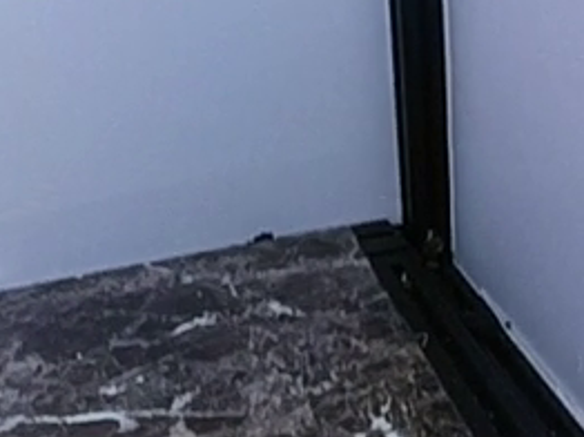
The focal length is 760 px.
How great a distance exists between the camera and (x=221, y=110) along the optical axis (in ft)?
1.71

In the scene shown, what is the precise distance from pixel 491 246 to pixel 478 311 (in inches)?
1.68

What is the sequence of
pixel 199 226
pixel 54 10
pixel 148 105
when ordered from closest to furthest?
pixel 54 10 → pixel 148 105 → pixel 199 226

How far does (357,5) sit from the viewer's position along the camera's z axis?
51.2 cm

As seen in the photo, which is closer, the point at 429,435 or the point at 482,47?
the point at 429,435

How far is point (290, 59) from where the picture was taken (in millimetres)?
518

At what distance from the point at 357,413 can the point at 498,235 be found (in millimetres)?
173

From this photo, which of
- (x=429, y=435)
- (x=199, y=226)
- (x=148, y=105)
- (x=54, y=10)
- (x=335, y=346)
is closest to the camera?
(x=429, y=435)

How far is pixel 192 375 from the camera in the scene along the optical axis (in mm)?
388

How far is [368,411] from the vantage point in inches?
13.55

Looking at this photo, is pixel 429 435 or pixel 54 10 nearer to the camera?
pixel 429 435

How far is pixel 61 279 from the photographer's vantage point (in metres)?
0.51

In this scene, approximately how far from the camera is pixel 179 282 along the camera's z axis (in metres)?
0.48

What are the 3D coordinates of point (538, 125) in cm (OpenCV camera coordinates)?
(12.7, -4.9, 38.1)

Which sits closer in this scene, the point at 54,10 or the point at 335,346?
the point at 335,346

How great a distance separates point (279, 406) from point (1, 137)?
0.28m

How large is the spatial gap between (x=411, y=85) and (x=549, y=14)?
17.4 centimetres

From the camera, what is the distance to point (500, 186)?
45.0 centimetres

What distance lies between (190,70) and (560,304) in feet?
0.93

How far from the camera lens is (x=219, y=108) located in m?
0.52

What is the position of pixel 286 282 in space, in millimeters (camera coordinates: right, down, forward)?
(-3, 39, 467)

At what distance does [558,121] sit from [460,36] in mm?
137

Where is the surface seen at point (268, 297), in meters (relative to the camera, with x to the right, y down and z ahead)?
(-0.014, 0.047, 0.452)
